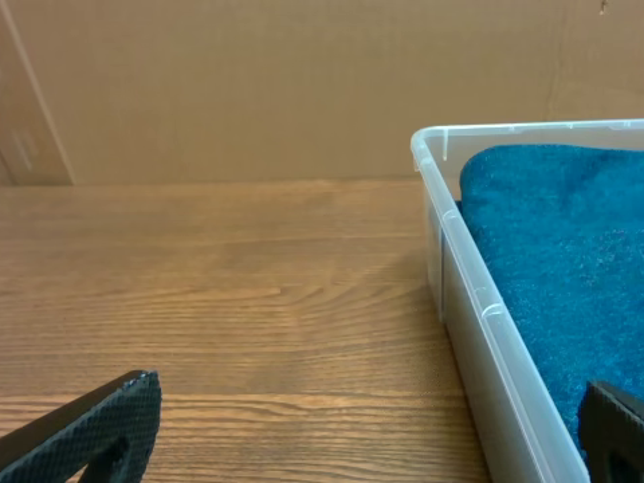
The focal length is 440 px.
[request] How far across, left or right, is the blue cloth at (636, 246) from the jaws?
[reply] 5.8 inches right
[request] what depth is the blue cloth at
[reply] Approx. 9.3 inches
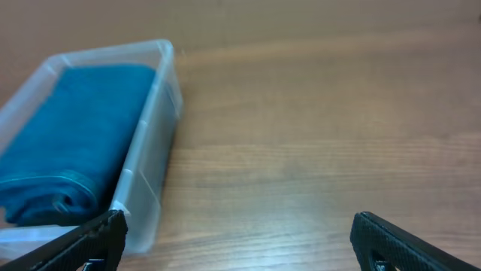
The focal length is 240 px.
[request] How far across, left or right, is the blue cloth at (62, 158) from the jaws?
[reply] 9.3 inches left
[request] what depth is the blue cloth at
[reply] Approx. 12.8 inches
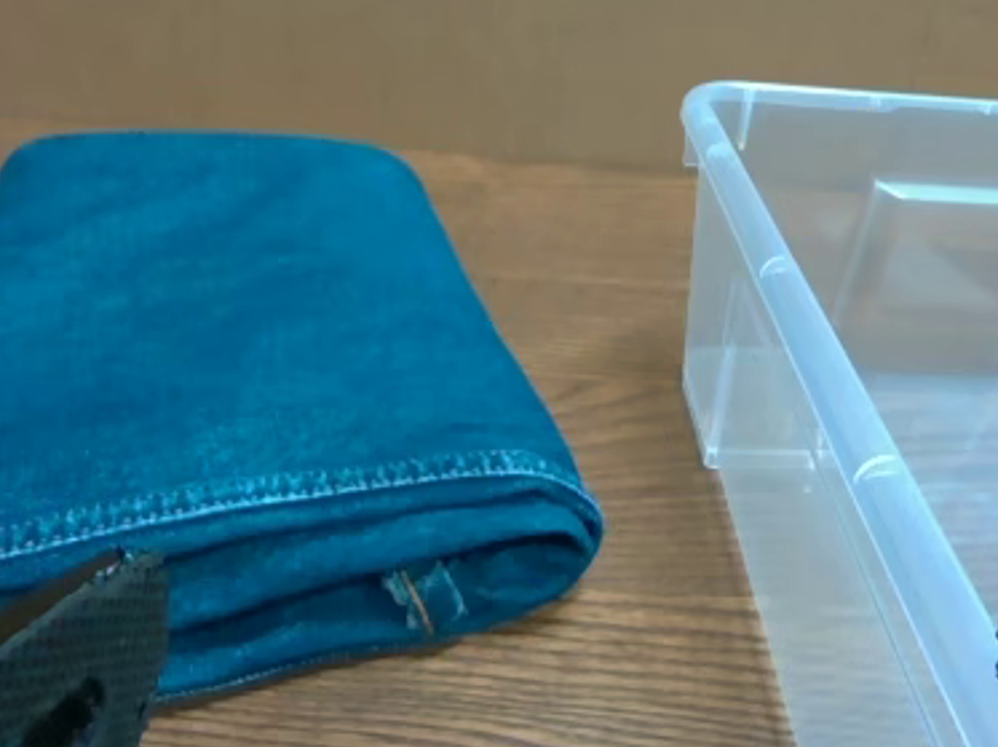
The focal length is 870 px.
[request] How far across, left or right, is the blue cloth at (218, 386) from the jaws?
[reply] 4.8 inches left
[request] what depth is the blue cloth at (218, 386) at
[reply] Approx. 11.5 inches
